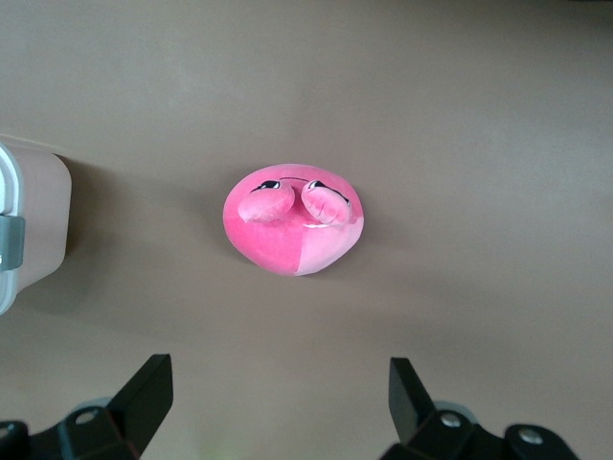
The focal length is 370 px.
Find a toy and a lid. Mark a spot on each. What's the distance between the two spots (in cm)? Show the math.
Toy: pixel (292, 216), depth ~ 40.5 cm
Lid: pixel (11, 181), depth ~ 42.3 cm
Gap in the image plane ~ 32.7 cm
Depth gap = 42.3 - 40.5 = 1.8 cm
Straight-line distance = sqrt(gap in the image plane**2 + depth gap**2) = sqrt(32.7**2 + 1.8**2) = 32.7 cm
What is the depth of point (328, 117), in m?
0.537
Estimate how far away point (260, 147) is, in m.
0.547
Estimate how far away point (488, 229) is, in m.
0.562
